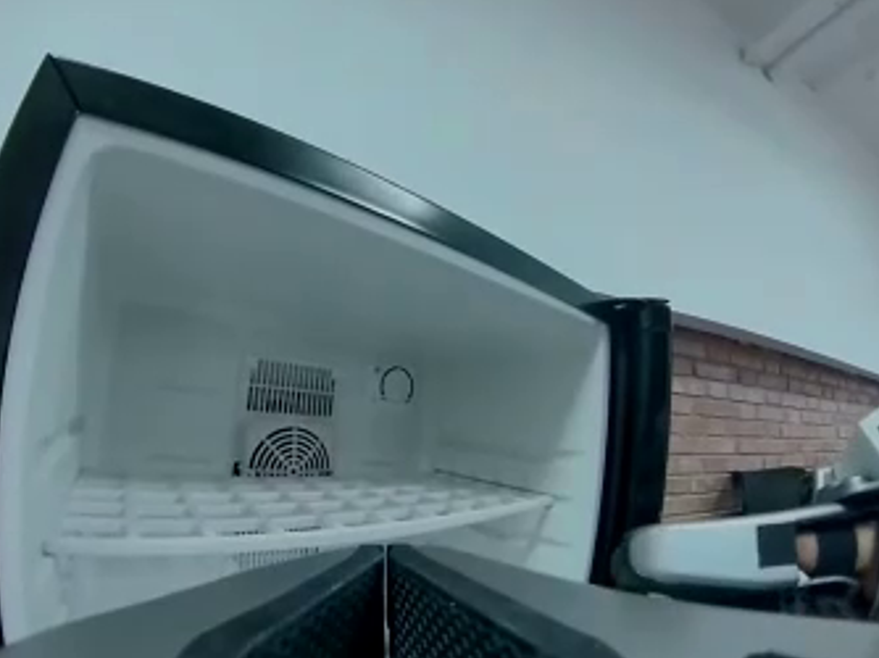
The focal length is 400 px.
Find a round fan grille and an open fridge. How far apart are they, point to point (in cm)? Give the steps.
Round fan grille: at (285, 456), depth ≈ 35.2 cm
Open fridge: at (309, 348), depth ≈ 37.8 cm
Difference across the image ≈ 10.1 cm
Depth difference = 37.8 - 35.2 = 2.6 cm
Total distance = √(difference across the image² + depth difference²) = √(10.1² + 2.6²) = 10.4 cm
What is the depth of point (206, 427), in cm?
31.7
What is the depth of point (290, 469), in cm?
35.2
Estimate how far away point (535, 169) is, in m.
0.849
